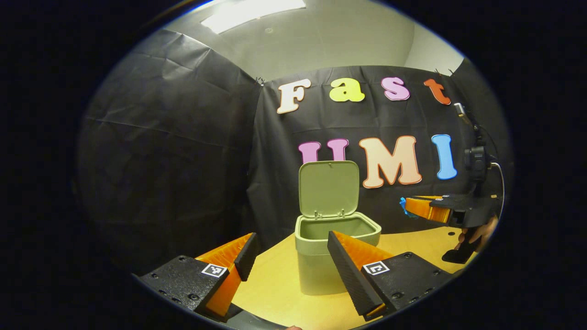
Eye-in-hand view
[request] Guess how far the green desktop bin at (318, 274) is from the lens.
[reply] 10.6 inches
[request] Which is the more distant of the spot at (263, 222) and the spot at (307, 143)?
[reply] the spot at (263, 222)
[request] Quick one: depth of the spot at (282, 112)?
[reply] 37.7 inches
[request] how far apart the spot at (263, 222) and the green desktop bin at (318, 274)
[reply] 31.5 inches
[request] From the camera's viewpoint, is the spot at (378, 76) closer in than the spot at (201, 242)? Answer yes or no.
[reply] no
